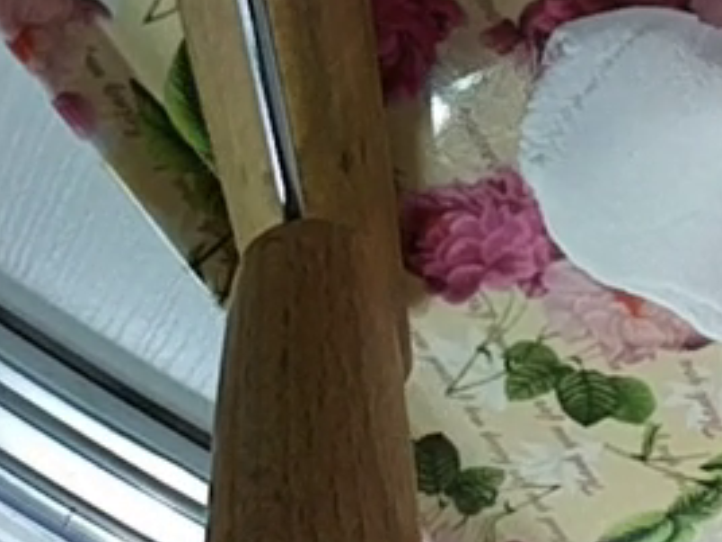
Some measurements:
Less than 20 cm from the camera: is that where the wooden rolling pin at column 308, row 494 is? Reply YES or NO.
YES

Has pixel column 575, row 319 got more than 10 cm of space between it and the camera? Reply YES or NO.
YES

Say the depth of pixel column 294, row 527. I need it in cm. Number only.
9.1

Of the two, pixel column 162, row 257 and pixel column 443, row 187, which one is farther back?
pixel column 162, row 257

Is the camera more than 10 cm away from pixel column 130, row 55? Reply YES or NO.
YES

